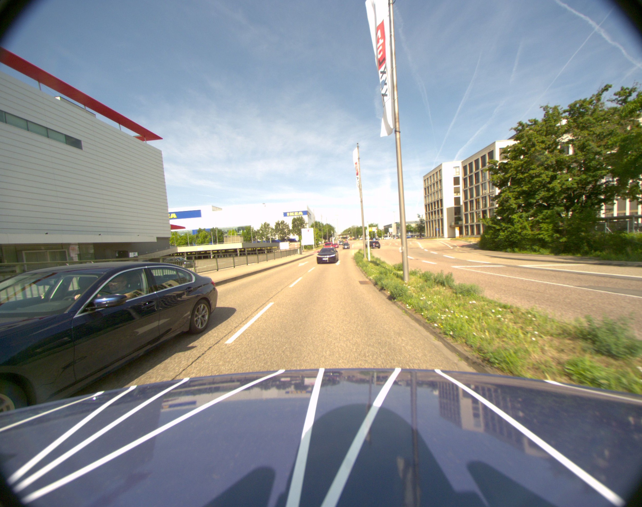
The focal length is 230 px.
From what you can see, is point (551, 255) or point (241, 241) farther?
point (241, 241)

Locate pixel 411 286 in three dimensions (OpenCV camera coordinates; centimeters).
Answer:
(306, 105, 775)

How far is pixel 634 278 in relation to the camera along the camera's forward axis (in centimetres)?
831

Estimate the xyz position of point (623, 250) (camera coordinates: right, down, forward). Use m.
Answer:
(21.67, -0.40, 16.24)

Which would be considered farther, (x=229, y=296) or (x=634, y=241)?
(x=634, y=241)

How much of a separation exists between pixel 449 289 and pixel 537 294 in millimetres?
2499

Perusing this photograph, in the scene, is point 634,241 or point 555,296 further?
point 634,241

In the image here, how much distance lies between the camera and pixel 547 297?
6.12m

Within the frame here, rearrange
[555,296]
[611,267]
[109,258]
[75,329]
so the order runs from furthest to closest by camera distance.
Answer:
[109,258]
[611,267]
[555,296]
[75,329]

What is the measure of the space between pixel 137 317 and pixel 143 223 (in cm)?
5896

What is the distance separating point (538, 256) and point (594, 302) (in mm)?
18907

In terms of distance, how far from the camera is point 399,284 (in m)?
8.19

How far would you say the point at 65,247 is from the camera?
3531 cm

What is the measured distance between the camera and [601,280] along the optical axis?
812 cm

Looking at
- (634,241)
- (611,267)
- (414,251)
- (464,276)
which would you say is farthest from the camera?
(414,251)

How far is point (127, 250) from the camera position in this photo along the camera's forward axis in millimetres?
45515

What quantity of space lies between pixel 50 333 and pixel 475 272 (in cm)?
1407

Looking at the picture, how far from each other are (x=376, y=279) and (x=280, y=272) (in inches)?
385

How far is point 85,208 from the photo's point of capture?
37.9 metres

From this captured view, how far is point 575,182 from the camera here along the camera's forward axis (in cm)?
1970

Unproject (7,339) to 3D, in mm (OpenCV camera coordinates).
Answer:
(-2895, 767, 2075)

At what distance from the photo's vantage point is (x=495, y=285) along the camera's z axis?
8044 millimetres

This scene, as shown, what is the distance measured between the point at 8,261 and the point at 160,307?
4613 cm
